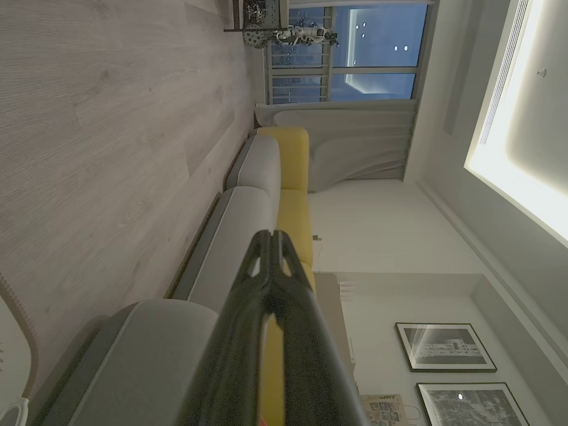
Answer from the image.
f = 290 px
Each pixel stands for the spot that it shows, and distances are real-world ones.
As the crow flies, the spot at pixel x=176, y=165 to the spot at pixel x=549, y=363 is 2.63 metres.
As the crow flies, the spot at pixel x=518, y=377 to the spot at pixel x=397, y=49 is 3.42 metres.
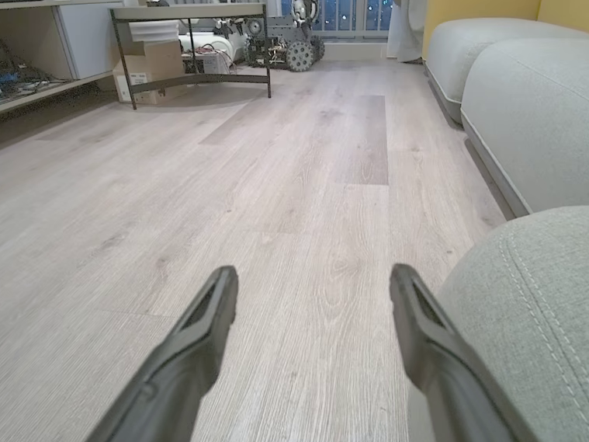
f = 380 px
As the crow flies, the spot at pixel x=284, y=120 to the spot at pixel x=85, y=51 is 0.99 metres.
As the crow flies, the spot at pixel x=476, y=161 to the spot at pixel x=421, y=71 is 1.63 metres.
